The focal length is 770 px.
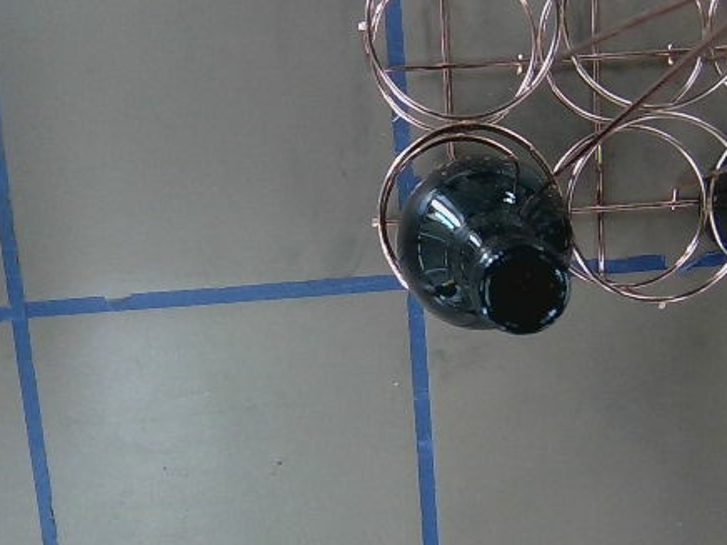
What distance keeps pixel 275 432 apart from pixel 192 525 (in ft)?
0.272

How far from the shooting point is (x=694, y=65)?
44.2 cm

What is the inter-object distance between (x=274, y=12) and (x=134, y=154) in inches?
4.63

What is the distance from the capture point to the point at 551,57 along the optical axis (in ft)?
1.153

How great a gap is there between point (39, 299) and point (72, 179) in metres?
0.077

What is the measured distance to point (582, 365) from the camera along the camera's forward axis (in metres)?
0.467

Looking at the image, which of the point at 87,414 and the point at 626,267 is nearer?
the point at 626,267

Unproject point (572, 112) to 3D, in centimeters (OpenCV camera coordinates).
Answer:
(12.3, -9.4, 45.3)

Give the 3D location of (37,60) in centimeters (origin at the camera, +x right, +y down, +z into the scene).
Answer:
(-19.1, -12.4, 47.2)

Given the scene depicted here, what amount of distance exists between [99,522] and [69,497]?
0.081 ft

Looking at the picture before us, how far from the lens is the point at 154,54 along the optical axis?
1.532ft

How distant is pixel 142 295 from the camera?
0.481 m

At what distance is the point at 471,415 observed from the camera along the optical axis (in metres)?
0.474

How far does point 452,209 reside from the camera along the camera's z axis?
301 millimetres

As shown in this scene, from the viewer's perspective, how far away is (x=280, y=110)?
0.465 m

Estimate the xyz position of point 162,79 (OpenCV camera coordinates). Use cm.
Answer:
(-11.7, -11.3, 46.8)

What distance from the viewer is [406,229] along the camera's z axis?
31.2 cm

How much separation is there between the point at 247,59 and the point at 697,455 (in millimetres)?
366

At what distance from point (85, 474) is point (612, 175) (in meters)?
0.376
